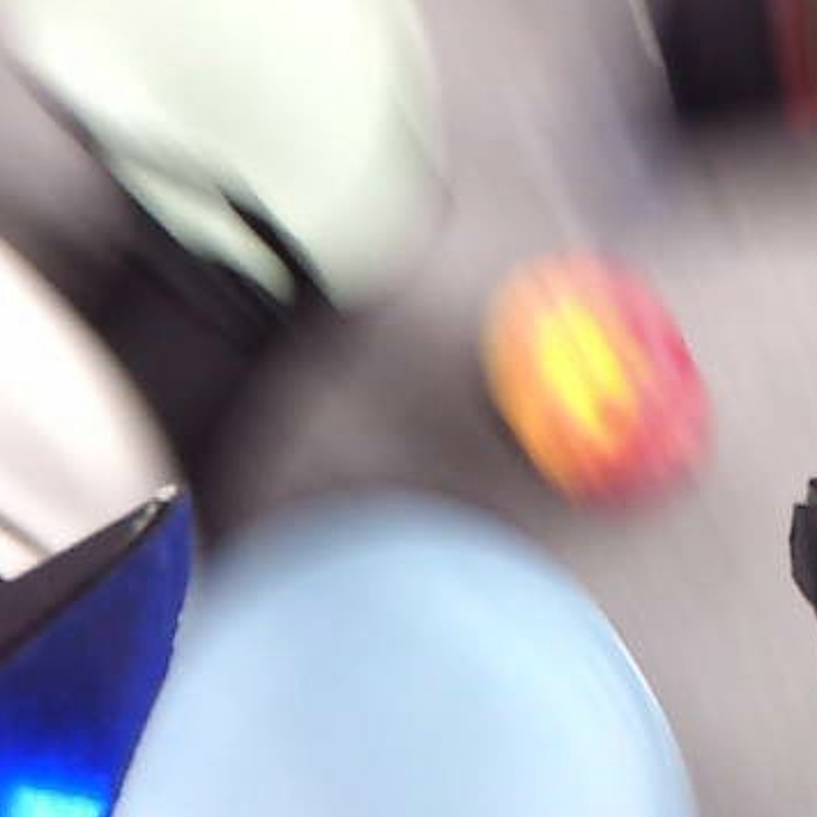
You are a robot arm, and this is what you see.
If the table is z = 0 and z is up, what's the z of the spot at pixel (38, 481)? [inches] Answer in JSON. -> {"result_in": 2.1}
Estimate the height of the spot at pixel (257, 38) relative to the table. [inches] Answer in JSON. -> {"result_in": 4.0}
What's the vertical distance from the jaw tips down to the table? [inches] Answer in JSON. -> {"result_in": 11.1}
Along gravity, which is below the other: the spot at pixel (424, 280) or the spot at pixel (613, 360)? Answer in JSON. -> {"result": "spot at pixel (424, 280)"}
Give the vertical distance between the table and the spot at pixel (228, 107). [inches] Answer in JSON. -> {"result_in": 3.4}
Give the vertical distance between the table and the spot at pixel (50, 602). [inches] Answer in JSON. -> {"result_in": 13.2}
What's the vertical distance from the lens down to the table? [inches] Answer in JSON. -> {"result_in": 16.2}
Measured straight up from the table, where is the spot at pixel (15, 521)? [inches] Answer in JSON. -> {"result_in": 1.6}
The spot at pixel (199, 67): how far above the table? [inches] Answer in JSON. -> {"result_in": 3.7}
